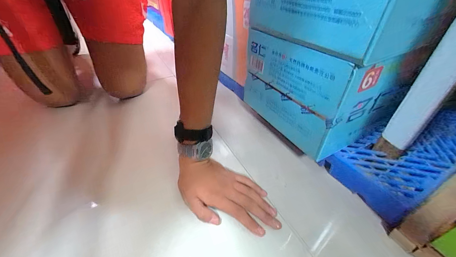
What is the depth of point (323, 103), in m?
0.319
